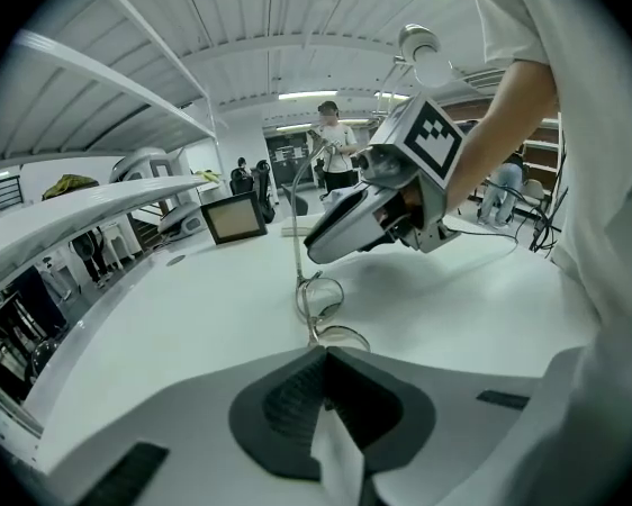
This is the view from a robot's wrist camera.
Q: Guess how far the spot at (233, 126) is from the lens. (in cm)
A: 370.5
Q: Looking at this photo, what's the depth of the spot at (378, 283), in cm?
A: 19.7
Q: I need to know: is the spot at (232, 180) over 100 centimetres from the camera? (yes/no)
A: yes
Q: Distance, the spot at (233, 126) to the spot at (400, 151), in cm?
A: 537.7
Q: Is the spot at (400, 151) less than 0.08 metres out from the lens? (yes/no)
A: no
